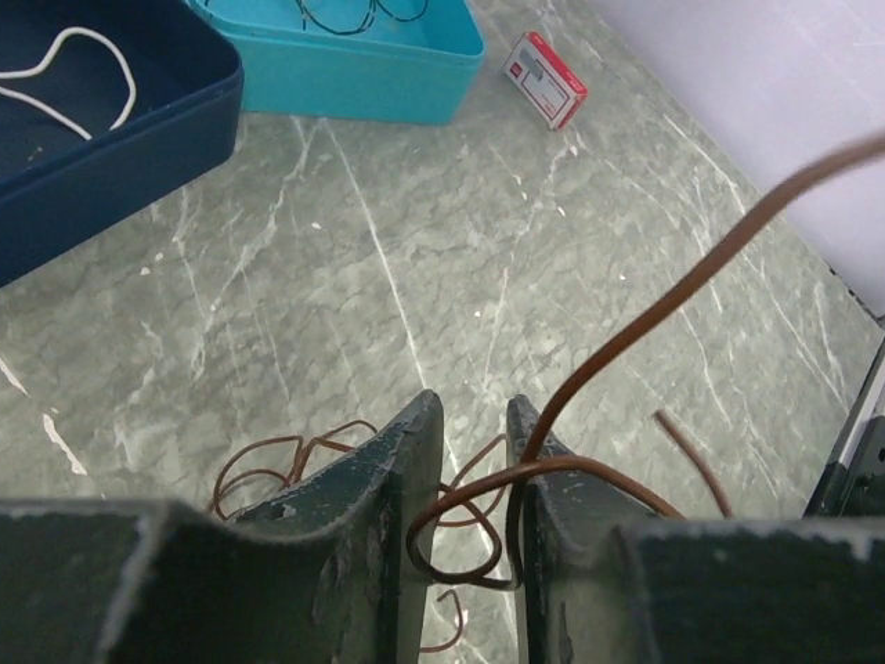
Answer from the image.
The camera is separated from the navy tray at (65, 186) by 246 millimetres.
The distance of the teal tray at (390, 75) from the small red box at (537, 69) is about 152 millimetres.
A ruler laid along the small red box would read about 75 millimetres.
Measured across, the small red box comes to 40 millimetres.
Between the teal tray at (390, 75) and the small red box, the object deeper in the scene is the small red box.
